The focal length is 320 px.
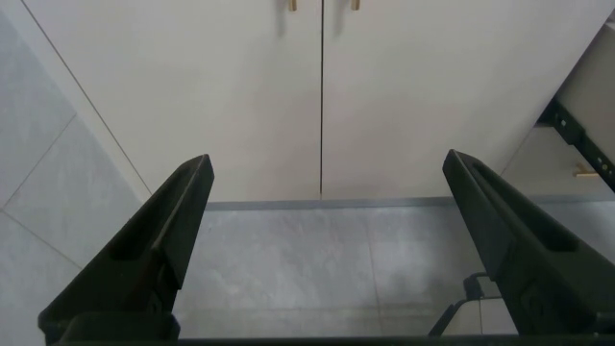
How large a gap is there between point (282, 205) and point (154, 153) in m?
0.340

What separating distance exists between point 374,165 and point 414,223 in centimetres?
24.8

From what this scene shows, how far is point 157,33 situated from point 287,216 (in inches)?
20.23

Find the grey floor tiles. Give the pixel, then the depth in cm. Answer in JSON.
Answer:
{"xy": [287, 259], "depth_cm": 73.7}

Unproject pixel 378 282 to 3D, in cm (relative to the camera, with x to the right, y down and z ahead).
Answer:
(16.1, 23.7, 70.6)

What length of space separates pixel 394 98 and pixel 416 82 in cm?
4.3

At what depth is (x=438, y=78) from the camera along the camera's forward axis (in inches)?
19.65

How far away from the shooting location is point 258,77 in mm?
485

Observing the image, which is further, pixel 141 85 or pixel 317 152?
pixel 317 152

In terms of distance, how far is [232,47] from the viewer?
0.447m

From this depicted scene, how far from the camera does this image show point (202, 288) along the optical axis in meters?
0.688

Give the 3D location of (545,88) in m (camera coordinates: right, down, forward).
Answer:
(0.403, -0.148, 0.524)

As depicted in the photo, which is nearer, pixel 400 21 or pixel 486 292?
pixel 400 21

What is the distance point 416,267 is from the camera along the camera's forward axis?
729 millimetres

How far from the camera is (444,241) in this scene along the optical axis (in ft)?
2.537

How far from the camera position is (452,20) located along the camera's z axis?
43.0 cm

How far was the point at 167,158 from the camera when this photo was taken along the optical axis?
1.982ft

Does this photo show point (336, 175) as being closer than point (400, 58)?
No
